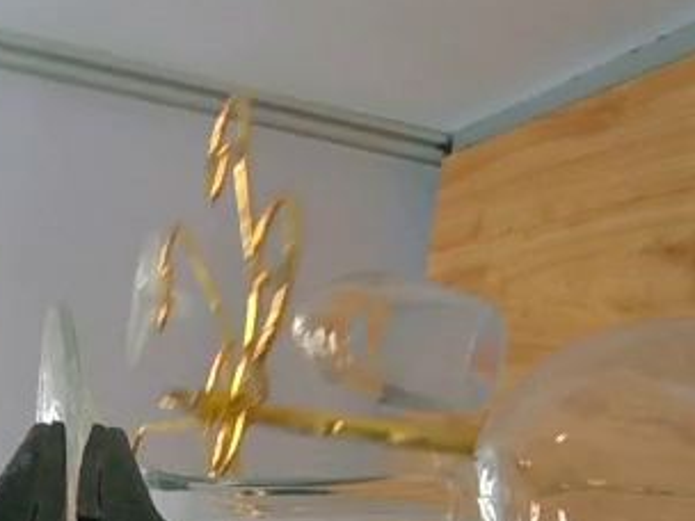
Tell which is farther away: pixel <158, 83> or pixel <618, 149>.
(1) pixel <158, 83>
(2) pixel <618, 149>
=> (1) pixel <158, 83>
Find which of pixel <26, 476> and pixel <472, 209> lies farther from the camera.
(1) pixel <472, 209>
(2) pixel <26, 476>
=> (1) pixel <472, 209>
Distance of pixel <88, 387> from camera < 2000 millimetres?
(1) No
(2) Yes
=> (2) Yes
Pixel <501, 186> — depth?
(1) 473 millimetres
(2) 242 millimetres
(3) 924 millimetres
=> (3) 924 millimetres
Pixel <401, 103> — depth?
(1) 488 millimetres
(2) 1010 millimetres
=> (2) 1010 millimetres
